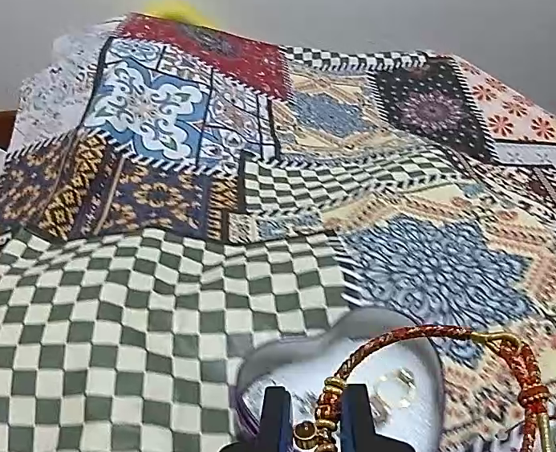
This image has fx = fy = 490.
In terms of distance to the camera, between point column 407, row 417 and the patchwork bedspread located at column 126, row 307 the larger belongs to the patchwork bedspread located at column 126, row 307.
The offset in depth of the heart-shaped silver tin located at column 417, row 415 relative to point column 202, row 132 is -11.5 in.
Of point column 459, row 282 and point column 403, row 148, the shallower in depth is point column 459, row 282.
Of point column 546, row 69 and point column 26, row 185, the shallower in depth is point column 26, row 185.
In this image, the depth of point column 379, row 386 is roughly 8.9 in.
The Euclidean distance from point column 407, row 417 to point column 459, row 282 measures 4.8 in.
